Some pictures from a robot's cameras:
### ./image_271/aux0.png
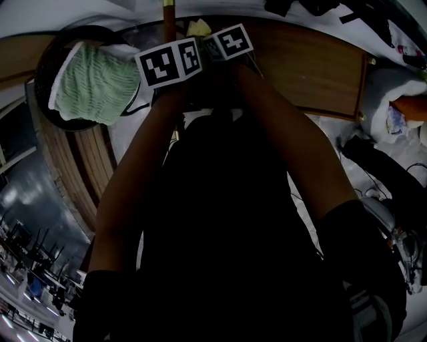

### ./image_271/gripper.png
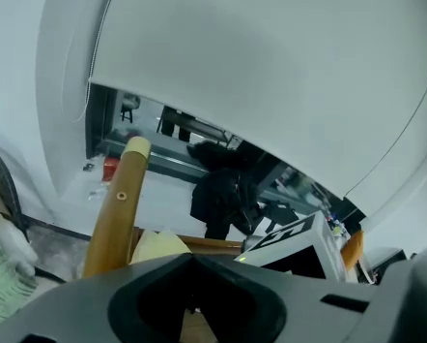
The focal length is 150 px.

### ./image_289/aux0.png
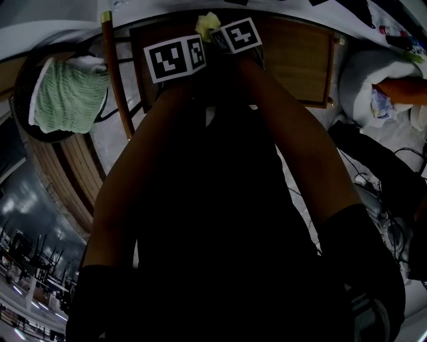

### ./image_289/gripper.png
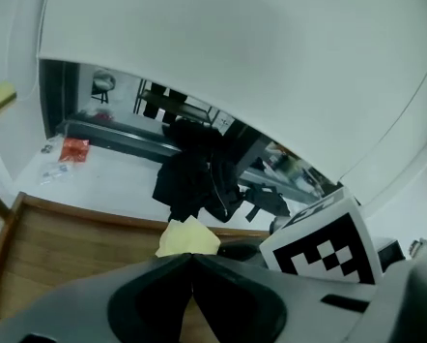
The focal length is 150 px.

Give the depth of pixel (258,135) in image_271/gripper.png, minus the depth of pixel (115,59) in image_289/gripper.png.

27.0 cm.

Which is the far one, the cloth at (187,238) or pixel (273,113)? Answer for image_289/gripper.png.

Pixel (273,113).

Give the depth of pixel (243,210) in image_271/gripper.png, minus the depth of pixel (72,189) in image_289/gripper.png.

38.7 cm.

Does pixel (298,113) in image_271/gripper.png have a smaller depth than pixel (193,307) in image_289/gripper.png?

No.

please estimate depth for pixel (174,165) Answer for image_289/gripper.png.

59.1 cm.

